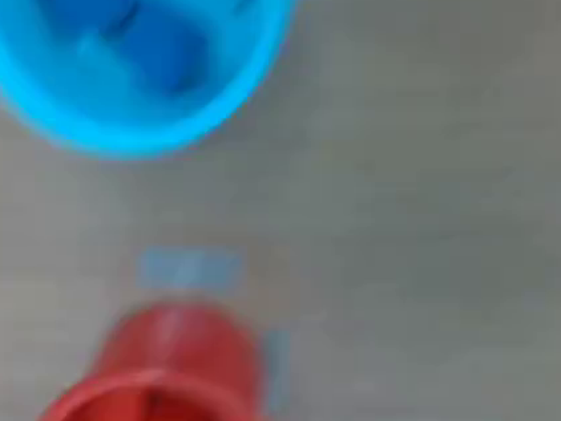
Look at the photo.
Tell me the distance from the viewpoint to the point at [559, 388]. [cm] 38 cm.
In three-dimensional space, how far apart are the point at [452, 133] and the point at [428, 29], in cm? 4 cm.
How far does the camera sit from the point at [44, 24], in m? 0.29 m.
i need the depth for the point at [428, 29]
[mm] 322 mm.
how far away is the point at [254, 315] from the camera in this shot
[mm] 373 mm.
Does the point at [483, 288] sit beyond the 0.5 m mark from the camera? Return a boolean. False
